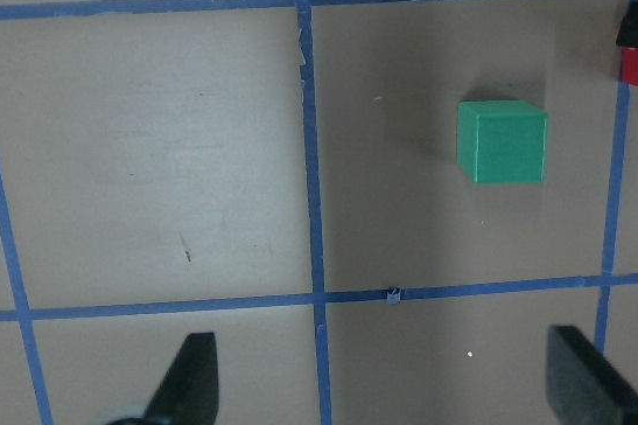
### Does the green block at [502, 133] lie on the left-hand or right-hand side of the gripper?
right

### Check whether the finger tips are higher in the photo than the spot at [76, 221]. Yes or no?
No.

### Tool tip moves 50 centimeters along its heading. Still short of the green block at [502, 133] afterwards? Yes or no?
No.

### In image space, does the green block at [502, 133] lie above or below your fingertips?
Above.

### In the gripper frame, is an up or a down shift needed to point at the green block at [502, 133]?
Up.

